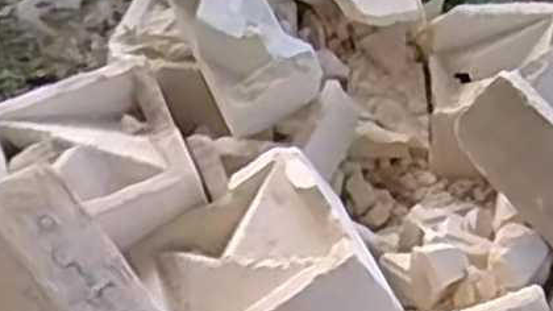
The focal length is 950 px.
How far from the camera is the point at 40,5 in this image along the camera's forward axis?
1418mm

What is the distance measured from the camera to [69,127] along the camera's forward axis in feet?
3.361

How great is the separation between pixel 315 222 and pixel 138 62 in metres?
0.305

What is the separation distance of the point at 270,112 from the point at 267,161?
80 mm

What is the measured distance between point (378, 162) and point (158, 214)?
0.967 ft

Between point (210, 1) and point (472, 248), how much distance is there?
36.7 cm

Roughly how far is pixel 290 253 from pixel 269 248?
0.020 meters

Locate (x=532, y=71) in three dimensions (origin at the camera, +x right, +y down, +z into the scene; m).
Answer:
(0.263, -0.086, 0.967)

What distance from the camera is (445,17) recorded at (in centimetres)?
119.9

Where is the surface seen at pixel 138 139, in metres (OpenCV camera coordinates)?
(-0.141, -0.017, 1.005)

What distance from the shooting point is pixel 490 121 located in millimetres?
923

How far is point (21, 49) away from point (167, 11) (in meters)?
0.281

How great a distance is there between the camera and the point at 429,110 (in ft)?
3.830

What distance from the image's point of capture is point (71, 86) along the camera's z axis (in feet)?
3.407

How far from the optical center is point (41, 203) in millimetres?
438

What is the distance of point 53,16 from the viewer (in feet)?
4.583

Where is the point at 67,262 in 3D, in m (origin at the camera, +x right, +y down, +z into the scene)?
(-0.092, 0.048, 0.431)

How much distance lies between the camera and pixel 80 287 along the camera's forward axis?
0.428 m
